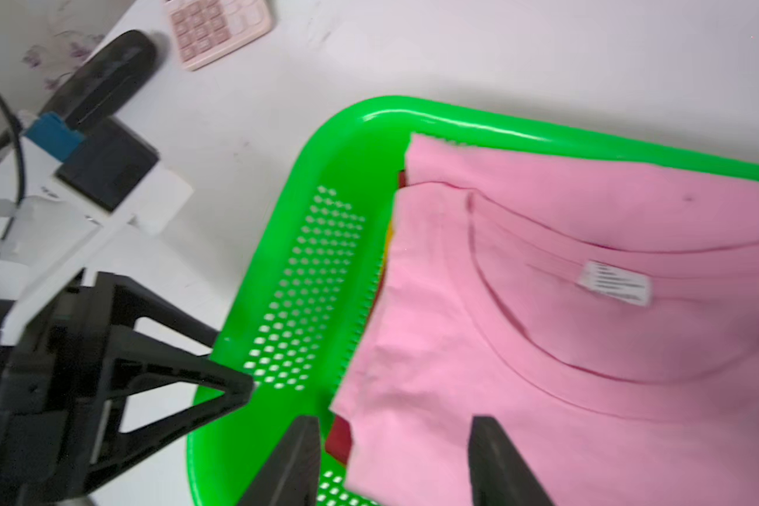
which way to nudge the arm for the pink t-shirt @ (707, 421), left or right right
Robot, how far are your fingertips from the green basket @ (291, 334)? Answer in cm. 18.7
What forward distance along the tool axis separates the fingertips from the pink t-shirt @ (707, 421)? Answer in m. 0.070
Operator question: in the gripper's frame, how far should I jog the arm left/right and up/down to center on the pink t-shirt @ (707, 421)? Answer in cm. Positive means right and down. [15.9, 8.5]
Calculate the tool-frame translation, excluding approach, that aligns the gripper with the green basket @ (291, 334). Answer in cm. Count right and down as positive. [-6.5, 10.1]
